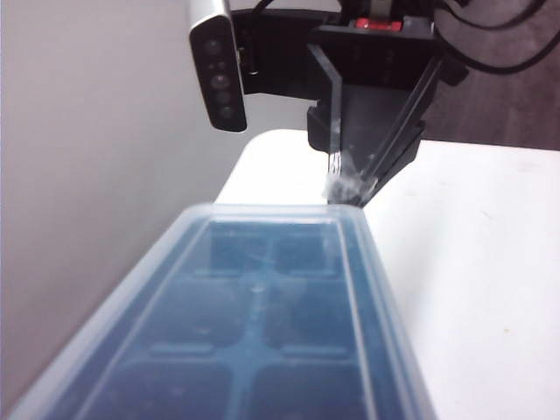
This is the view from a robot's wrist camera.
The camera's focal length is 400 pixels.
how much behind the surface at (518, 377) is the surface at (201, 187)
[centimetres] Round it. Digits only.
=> 69
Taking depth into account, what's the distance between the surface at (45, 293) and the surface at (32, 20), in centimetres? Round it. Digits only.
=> 44
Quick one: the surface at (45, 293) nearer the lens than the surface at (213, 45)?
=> no
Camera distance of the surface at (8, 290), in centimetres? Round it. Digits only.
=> 64
